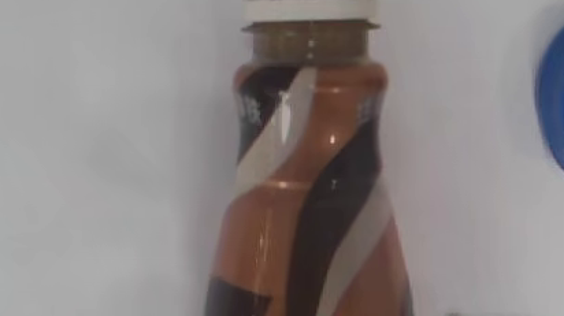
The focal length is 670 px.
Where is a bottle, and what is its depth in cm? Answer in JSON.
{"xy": [310, 300], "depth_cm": 15.7}
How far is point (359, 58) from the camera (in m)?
0.153
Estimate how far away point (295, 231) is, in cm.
15.7
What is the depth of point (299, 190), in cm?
15.5
